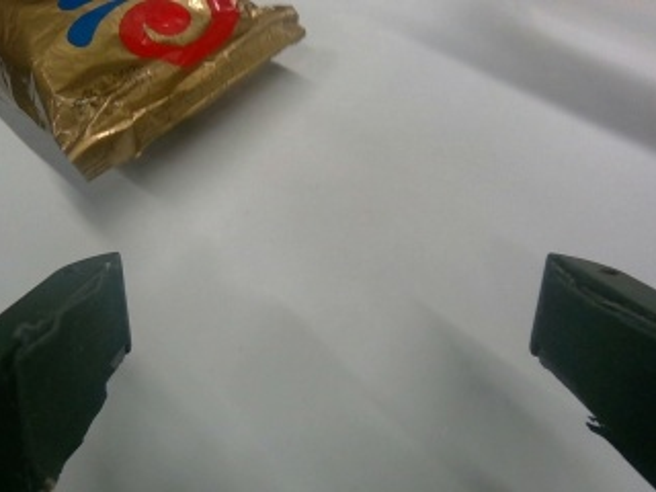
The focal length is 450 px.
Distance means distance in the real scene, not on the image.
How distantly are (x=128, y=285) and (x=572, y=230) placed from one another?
0.144 metres

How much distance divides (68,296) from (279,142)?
110 millimetres

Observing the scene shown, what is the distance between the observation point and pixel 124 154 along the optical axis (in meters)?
0.127

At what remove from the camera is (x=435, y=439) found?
119 mm

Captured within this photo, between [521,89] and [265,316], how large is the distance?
134 mm

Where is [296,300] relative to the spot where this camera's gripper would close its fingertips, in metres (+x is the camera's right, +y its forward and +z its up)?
(-0.009, 0.023, -0.010)

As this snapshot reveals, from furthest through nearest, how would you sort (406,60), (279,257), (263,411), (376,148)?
(406,60) > (376,148) > (279,257) > (263,411)

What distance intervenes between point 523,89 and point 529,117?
1.5cm

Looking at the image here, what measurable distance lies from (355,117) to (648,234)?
4.11 inches

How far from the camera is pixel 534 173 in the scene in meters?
0.161

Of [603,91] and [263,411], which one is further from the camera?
[603,91]

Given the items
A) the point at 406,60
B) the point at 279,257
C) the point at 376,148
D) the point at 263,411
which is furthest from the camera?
the point at 406,60

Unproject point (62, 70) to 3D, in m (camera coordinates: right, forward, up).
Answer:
(-0.078, 0.124, 0.052)

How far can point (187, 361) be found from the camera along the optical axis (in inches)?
4.96

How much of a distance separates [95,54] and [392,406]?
134mm

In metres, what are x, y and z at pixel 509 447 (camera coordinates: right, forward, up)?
(0.047, 0.119, -0.052)

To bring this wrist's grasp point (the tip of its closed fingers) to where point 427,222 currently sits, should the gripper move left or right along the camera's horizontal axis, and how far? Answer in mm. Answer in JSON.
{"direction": "right", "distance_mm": 33}

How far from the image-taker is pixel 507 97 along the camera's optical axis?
178 mm

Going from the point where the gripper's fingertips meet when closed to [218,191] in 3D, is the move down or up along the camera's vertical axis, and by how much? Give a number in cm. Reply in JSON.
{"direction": "up", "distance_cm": 2.6}

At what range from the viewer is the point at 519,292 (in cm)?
14.0

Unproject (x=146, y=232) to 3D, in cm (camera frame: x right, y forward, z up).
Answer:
(-6.1, 14.6, 0.4)

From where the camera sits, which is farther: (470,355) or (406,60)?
(406,60)

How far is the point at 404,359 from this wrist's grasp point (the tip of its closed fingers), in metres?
0.038

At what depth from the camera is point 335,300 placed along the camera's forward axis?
0.447 feet

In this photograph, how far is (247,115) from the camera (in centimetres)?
17.1

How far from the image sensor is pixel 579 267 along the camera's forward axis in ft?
0.273
